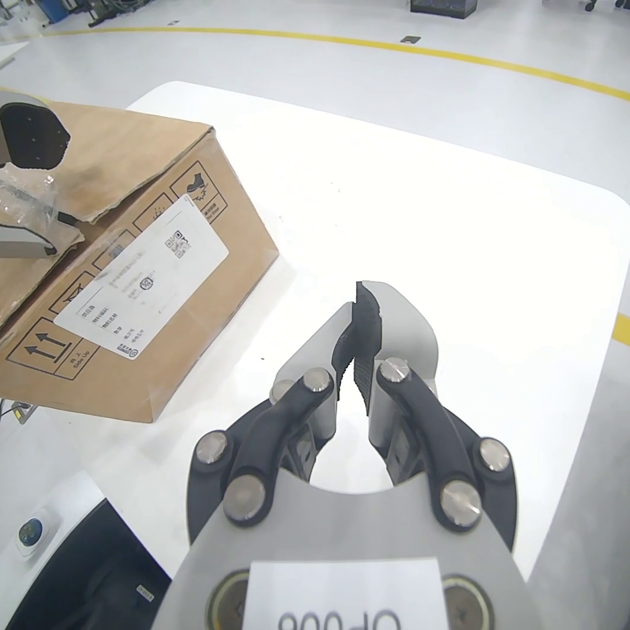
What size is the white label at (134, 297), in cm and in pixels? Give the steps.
Actual size ≈ 12.8 cm
Edges: (91, 340), (208, 224)
Apparent size = √((208 − 91)² + (340 − 224)²) = 165 px
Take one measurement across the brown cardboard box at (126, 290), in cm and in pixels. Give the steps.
Actual size ≈ 26.7 cm
Edges: (105, 416), (156, 117)
Apparent size = √((156 − 105)² + (416 − 117)²) = 303 px
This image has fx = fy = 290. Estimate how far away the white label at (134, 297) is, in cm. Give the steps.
Depth = focal length × actual size ÷ apparent size = 290 × 12.8 ÷ 165 = 22.5 cm
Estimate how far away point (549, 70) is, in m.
1.56
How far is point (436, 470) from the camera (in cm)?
6.4
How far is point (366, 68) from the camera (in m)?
1.75
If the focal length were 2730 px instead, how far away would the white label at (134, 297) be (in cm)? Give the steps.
Depth = focal length × actual size ÷ apparent size = 2730 × 12.8 ÷ 165 = 211.8 cm
